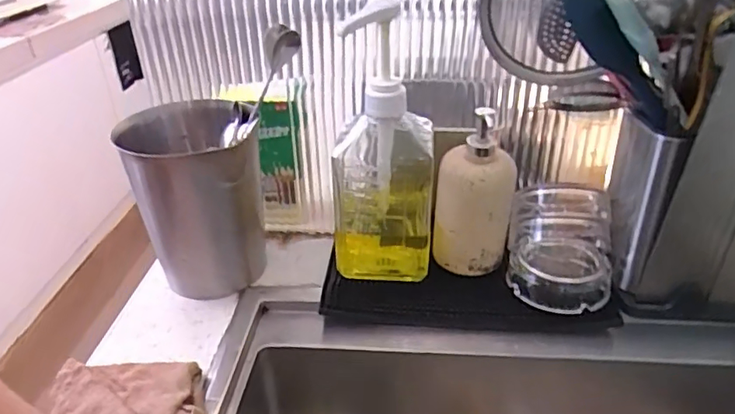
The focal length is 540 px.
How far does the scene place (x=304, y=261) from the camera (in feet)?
2.082

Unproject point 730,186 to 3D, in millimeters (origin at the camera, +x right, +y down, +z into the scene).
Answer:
(304, -17, 450)

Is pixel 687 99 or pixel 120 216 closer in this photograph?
pixel 687 99

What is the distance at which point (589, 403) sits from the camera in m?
0.740

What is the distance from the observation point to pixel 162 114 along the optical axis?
568 mm

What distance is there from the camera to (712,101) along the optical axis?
408 millimetres

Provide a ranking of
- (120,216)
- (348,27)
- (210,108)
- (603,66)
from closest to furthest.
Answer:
(348,27) < (603,66) < (210,108) < (120,216)

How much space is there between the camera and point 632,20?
0.445 meters

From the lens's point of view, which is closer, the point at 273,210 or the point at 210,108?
the point at 210,108

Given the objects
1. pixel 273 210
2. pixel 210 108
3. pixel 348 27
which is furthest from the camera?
pixel 273 210

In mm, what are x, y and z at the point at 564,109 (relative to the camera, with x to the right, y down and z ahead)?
(208, -103, 567)

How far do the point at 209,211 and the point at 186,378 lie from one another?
0.505 ft

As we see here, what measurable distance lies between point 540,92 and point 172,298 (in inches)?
17.57

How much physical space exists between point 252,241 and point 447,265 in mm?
212

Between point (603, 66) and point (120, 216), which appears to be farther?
point (120, 216)

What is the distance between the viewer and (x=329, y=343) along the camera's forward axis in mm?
533

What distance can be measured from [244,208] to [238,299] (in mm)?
109

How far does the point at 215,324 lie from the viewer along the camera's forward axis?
0.543 meters

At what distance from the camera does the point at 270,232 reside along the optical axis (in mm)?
676

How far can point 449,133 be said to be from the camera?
60.3 centimetres

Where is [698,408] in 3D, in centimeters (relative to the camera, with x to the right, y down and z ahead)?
(42.4, 25.7, 68.8)

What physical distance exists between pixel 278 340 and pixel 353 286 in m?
0.101

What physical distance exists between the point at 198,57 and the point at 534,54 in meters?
1.268
